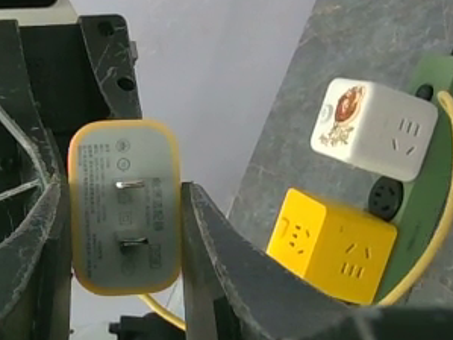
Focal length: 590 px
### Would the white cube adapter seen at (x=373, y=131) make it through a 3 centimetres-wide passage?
no

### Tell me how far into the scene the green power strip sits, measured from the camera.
41 centimetres

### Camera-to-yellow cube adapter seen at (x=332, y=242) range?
40 centimetres

